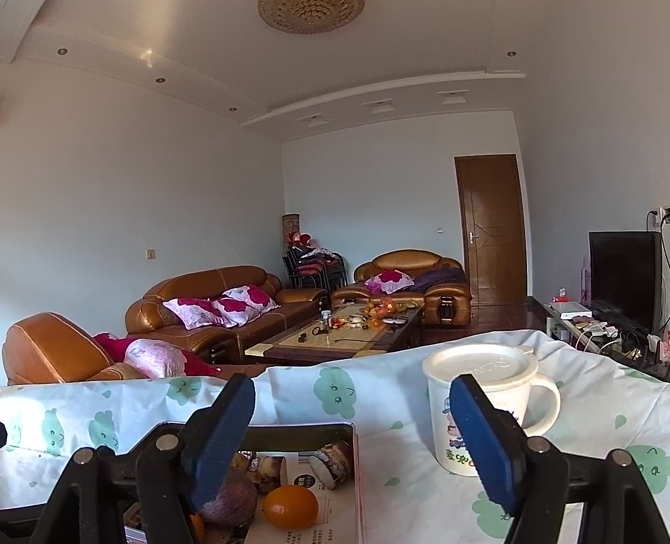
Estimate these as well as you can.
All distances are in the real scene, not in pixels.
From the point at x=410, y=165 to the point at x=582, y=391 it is 4.42 m.
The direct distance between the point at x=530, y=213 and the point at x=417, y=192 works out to 1.61 m.
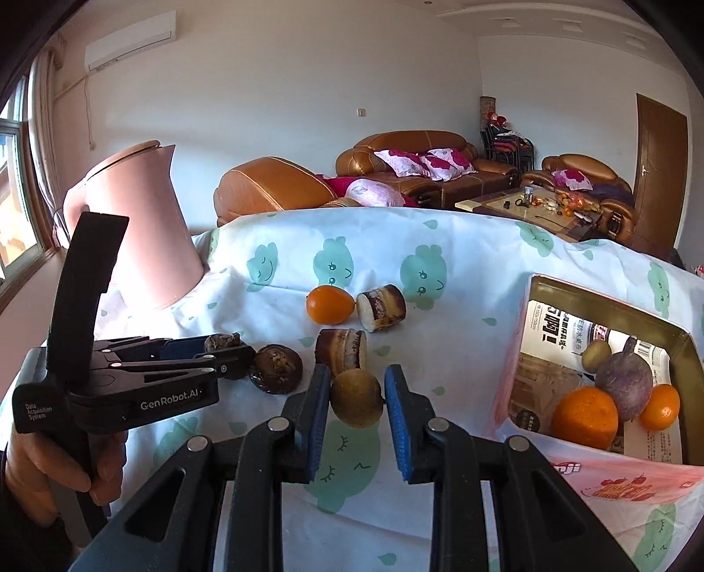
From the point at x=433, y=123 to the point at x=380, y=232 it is 3.53 m.
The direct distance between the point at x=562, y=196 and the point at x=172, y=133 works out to 2.99 m.
